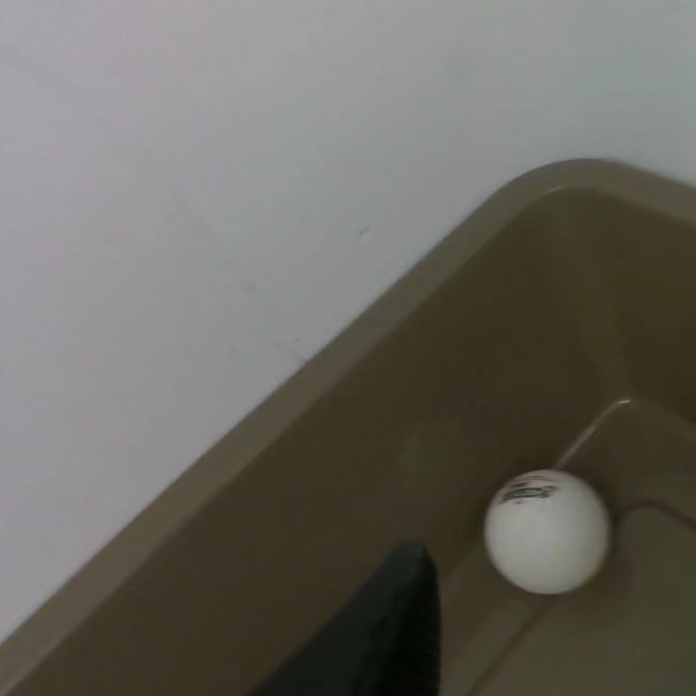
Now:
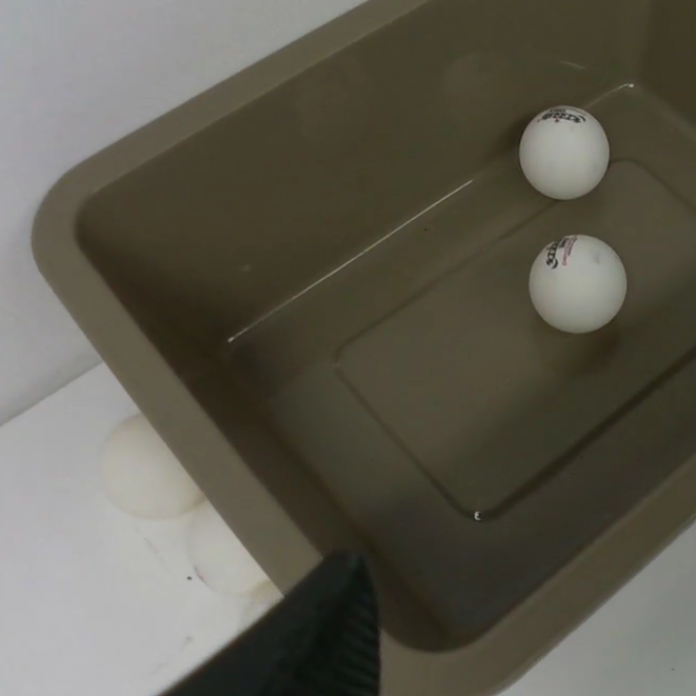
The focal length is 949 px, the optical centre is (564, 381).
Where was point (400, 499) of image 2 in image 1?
out of view
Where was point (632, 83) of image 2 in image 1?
[627, 398]
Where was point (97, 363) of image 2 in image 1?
out of view
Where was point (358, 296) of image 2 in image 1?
out of view
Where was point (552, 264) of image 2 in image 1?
out of view
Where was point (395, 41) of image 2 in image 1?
[259, 480]
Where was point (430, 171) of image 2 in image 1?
hidden
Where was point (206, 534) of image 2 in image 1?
out of view
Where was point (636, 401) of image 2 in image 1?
out of view
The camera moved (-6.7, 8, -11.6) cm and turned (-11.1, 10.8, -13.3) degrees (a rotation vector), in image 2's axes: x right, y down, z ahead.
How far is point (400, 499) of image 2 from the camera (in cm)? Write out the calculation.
In image 1: out of view, so can't triangulate
Estimated depth ≈ 36.0 cm
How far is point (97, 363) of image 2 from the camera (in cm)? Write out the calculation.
In image 1: out of view, so can't triangulate
Estimated depth ≈ 39.8 cm
